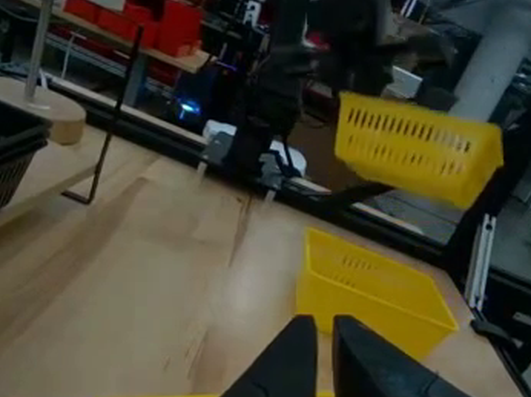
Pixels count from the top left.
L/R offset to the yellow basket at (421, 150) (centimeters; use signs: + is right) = +11.6
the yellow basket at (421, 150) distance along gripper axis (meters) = 0.381
